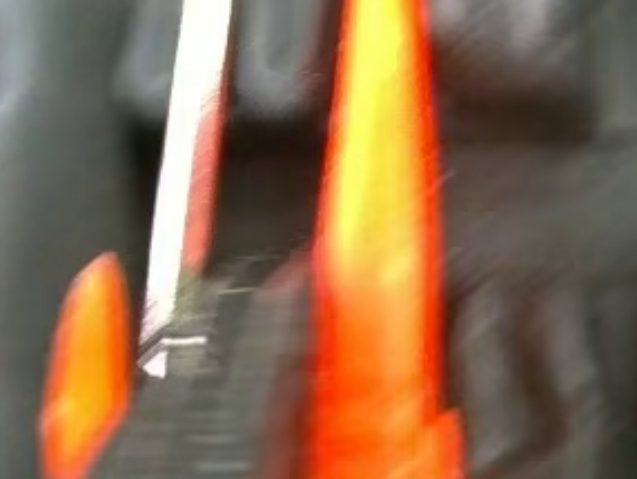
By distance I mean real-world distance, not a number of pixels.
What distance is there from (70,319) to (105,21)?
3.6 centimetres

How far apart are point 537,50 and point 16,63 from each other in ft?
0.193

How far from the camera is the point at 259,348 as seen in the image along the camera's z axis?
81 mm

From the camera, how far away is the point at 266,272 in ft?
0.308

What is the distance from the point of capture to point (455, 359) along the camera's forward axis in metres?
0.091

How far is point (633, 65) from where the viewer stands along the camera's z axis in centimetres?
10.4

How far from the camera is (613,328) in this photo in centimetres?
9.0

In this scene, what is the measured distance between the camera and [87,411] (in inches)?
3.56

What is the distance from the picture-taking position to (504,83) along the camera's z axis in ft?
0.308

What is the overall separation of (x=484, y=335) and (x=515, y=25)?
3.3 centimetres

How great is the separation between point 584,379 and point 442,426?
1.6 cm

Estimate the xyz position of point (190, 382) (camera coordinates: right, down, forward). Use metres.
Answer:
(-0.011, 0.012, 0.078)

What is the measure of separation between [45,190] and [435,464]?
0.166ft

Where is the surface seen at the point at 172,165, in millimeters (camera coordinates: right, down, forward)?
(-16, -8, 100)

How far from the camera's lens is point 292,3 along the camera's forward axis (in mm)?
99

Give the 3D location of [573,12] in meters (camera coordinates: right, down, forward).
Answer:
(0.027, -0.024, 0.091)

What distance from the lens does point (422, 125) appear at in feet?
0.330

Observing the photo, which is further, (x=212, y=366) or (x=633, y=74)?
(x=633, y=74)
